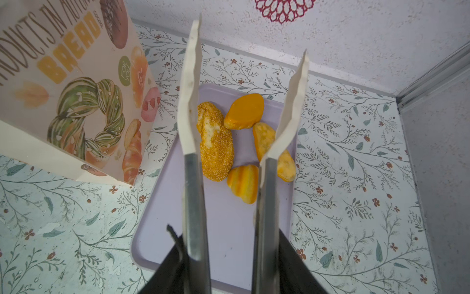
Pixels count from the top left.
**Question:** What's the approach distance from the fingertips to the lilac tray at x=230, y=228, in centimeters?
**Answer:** 14.5cm

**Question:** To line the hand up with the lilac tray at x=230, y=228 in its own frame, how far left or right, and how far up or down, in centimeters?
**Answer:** 0.2cm left; 18.3cm down

